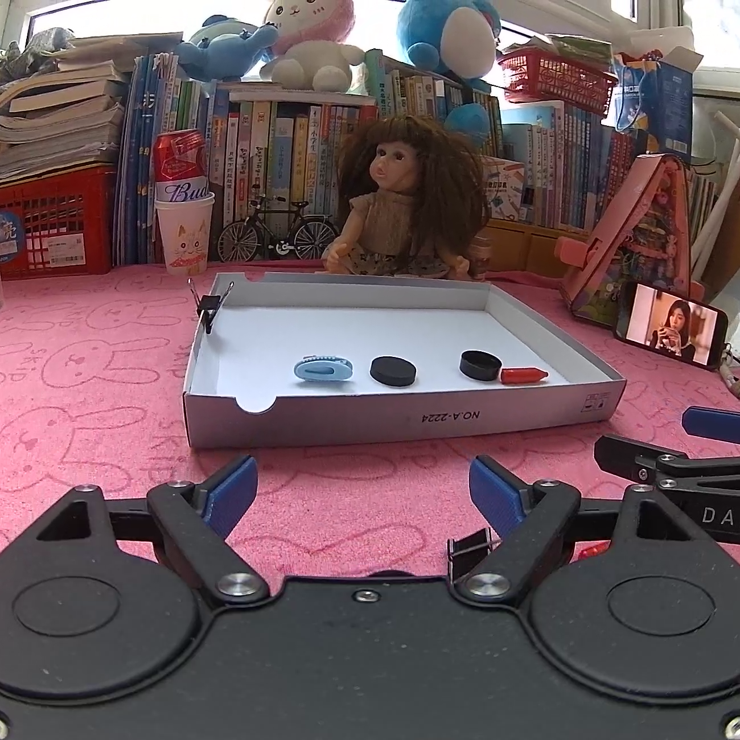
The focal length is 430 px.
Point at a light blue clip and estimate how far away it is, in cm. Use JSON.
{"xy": [321, 369], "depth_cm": 28.7}
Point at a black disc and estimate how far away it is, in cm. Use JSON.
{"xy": [393, 371], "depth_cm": 30.3}
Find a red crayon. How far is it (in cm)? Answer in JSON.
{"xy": [523, 375], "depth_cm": 32.5}
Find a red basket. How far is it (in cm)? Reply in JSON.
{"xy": [28, 221], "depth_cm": 42.9}
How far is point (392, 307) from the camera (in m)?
0.45
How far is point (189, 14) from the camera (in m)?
0.53
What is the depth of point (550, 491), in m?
0.09
